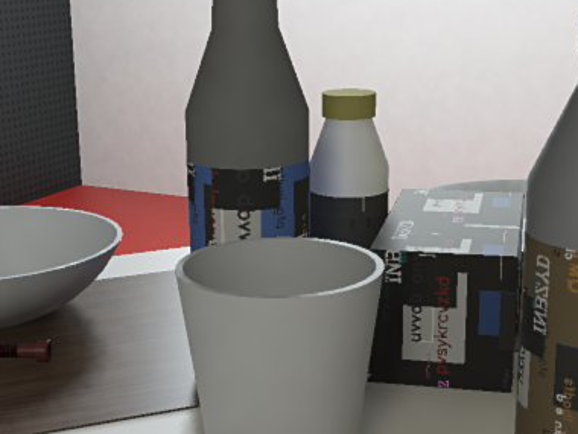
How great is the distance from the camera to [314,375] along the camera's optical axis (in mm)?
423

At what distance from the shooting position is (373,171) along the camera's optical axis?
60.7 centimetres

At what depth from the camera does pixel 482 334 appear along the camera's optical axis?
0.540 m

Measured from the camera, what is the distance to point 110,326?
2.113 feet

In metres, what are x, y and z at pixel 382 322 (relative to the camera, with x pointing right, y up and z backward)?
(0.047, -0.052, -0.550)

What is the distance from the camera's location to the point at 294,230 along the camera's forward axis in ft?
1.737

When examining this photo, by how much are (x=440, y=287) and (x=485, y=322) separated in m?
0.028

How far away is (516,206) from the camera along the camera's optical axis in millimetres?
622

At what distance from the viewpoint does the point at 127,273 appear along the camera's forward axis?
0.750 m

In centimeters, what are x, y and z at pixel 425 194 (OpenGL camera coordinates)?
(8.0, 1.3, -65.4)

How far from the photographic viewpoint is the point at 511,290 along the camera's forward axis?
532 millimetres

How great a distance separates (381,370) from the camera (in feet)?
1.827

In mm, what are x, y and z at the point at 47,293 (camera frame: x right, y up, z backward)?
(-135, -42, -616)
